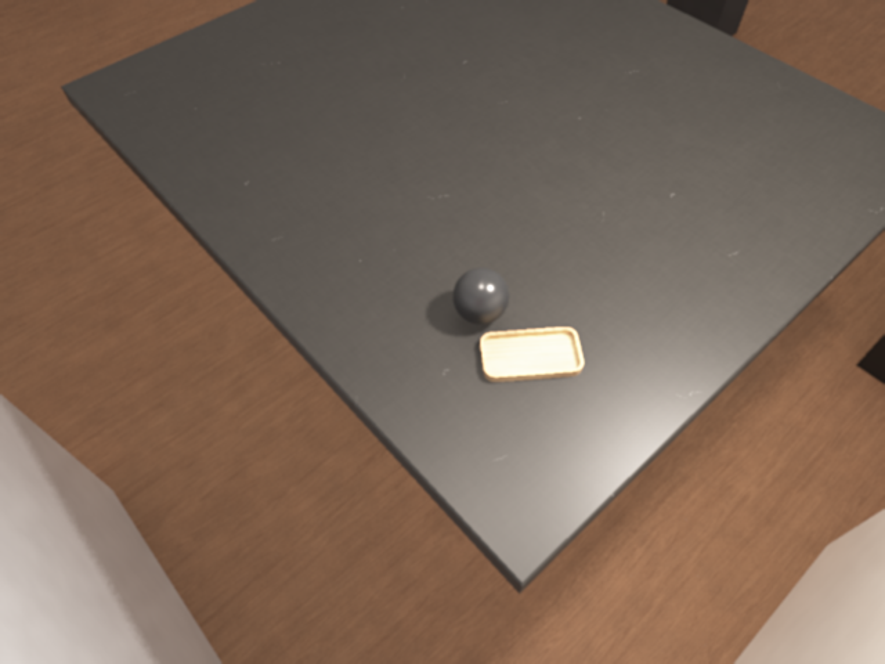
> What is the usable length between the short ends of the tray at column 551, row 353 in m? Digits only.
0.091
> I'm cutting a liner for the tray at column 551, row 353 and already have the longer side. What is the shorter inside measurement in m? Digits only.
0.046
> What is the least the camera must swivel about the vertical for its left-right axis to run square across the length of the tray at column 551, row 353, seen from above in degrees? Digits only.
87
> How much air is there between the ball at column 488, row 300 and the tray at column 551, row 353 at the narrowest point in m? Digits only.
0.010
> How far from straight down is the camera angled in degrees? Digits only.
34
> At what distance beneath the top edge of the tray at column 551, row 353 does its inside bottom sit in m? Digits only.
0.008
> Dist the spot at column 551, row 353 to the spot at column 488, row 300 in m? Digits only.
0.083
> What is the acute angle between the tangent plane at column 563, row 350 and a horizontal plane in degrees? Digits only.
0
